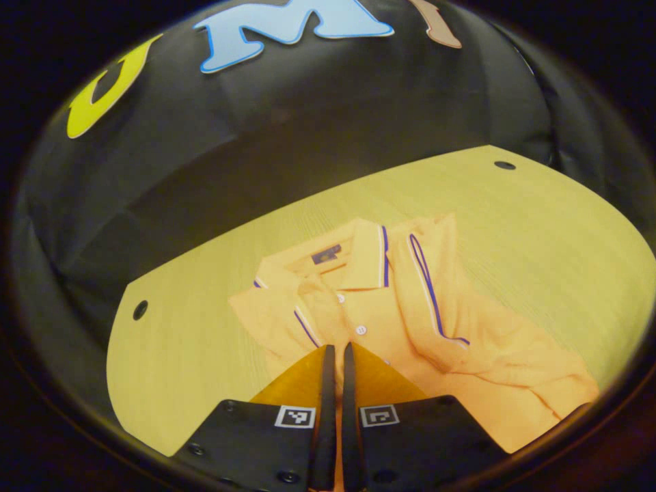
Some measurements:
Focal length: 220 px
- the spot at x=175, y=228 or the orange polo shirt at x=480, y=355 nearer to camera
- The orange polo shirt at x=480, y=355.
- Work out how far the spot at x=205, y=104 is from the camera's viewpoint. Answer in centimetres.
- Approx. 27.7 cm.
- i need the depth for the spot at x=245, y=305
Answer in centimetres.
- Approx. 23.1 cm.
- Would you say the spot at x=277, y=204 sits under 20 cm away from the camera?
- No.
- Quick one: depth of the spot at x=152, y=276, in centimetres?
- Approx. 40.3 cm.
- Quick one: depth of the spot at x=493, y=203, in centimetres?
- Approx. 27.7 cm.
